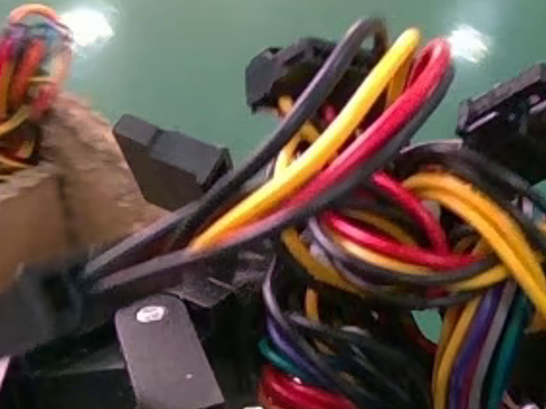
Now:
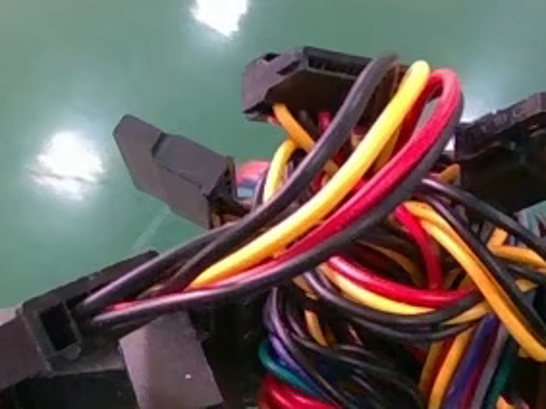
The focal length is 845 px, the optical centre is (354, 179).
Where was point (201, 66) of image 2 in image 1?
[463, 67]
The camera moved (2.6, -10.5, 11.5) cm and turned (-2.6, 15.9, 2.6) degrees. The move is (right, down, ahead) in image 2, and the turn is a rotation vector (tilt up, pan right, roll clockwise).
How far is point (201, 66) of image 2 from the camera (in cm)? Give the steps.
Same point in image 1: (463, 67)
Lens distortion: small
With the camera's turn undone = (463, 67) rotated by (2.6, -15.9, -2.6) degrees = (221, 27)
Parallax in y = 27 - 66 = -39 px
Pixels from centre = 27 - 179 = -152 px
Depth = (focal length * move down - pixels from centre * move ahead) / parallax = (845 * (-10.5) - (-152) * 11.5) / (-39) = (-8872.5 - (-1748)) / (-39) = -7124.5 / (-39) = 182.7 cm
